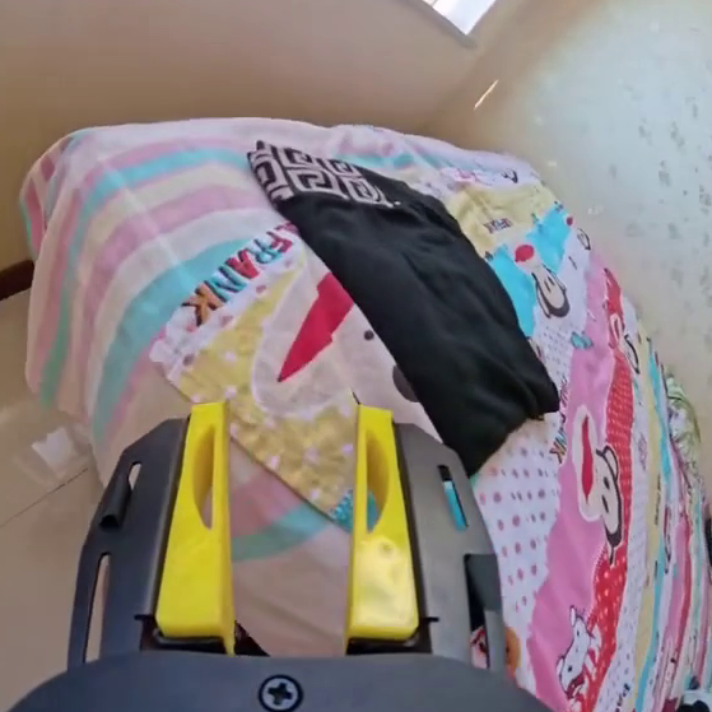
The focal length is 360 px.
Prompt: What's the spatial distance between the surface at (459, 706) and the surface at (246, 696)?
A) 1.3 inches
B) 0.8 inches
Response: A) 1.3 inches

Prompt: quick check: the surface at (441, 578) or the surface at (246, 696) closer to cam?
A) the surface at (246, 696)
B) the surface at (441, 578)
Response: A) the surface at (246, 696)

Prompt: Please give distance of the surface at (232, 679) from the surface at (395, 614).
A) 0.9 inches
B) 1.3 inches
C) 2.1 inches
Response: B) 1.3 inches

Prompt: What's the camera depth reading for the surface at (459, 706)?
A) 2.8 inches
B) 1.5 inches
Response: B) 1.5 inches

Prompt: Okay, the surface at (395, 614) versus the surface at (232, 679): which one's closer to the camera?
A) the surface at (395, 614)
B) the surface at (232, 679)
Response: B) the surface at (232, 679)

